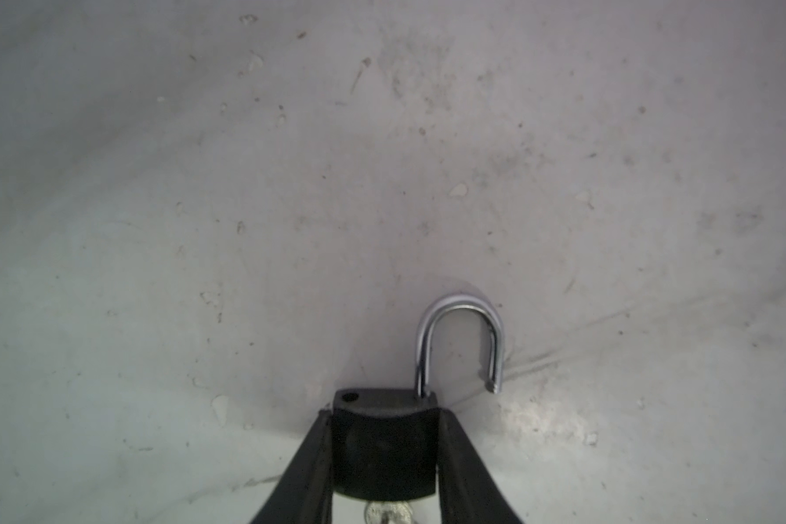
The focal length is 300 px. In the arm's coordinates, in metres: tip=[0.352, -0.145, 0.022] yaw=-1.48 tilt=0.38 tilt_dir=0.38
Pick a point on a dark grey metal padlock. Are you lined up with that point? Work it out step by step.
Dark grey metal padlock: pixel (385, 422)
Where the gripper would land: (385, 431)
Gap right in the picture ≈ 0.001 m
Gap up in the picture ≈ 0.009 m
Picture right, in the arm's axes = (cos(yaw), sin(yaw)) = (cos(-1.48), sin(-1.48)) = (0.091, -0.996)
Picture up, in the arm's axes = (-sin(yaw), cos(yaw)) = (0.996, 0.091)
Move = gap right · picture right + gap up · picture up = 0.001 · (0.091, -0.996) + 0.009 · (0.996, 0.091) = (0.009, 0.000) m
Target = tip + move = (0.352, -0.145) + (0.009, 0.000) = (0.361, -0.145) m
Length of the move = √(0.009² + 0.000²) = 0.009 m
Lined up (within 0.02 m)? 0.009 < 0.02, so yes
